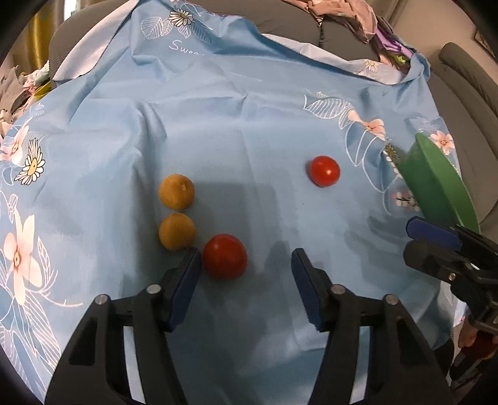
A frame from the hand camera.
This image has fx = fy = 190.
The gripper's maximum opening is 6 cm. Is the red tomato at (223, 255) too wide to go between the fingers?
Answer: No.
I need the image direction: is the yellow-green fruit at (177, 230) up or down from the blue flowered cloth at (189, 92) in this shot?
Answer: Down.
Is the blue flowered cloth at (189, 92) positioned nearer to the camera than the yellow-green fruit at (177, 230), or farther away from it? Answer with closer or farther.
Answer: Farther.
Judging by depth from the camera, is the blue flowered cloth at (189, 92) farther or closer than the red tomato at (223, 255)?
Answer: Farther.
